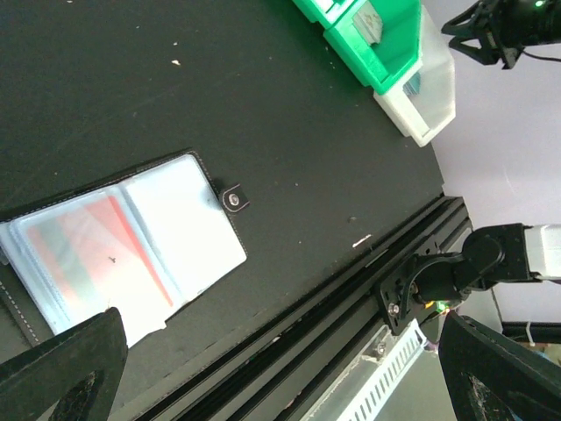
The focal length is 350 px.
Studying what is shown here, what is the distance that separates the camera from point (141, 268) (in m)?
0.22

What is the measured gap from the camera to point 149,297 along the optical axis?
0.22 meters

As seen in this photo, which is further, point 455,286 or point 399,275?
point 399,275

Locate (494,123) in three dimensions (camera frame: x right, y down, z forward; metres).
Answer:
(0.392, -0.165, 0.626)

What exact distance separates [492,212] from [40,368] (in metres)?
0.77

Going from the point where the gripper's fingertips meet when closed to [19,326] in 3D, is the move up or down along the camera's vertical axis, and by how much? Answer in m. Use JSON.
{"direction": "down", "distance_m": 0.027}

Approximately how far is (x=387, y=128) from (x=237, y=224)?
333 mm

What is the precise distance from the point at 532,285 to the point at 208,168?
2.258 ft

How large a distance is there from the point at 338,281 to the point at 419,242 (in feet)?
0.63

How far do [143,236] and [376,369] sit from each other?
0.29 metres

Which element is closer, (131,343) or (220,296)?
(131,343)

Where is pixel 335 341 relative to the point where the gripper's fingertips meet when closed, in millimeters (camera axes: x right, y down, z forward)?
(54, 97, 251)

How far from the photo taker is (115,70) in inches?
9.65

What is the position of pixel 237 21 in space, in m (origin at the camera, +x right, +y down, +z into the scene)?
(-0.044, -0.192, 0.343)

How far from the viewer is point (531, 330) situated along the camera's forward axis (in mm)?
669

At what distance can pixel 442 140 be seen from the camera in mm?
689

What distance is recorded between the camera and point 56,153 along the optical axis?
20.9 cm

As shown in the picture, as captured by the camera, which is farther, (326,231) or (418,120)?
(418,120)

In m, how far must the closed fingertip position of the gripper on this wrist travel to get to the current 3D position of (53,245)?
0.16

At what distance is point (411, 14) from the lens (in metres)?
0.52

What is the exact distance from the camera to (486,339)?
0.246 feet

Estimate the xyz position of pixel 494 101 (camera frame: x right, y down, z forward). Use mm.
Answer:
(386, -202, 616)

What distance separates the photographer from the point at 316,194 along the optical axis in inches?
14.68

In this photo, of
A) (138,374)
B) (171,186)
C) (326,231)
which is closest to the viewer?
(138,374)

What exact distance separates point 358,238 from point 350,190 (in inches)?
2.29

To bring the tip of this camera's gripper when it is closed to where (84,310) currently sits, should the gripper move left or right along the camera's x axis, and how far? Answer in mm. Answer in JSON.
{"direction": "left", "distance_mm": 111}

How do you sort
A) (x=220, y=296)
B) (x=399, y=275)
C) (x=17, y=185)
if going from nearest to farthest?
(x=17, y=185) < (x=220, y=296) < (x=399, y=275)
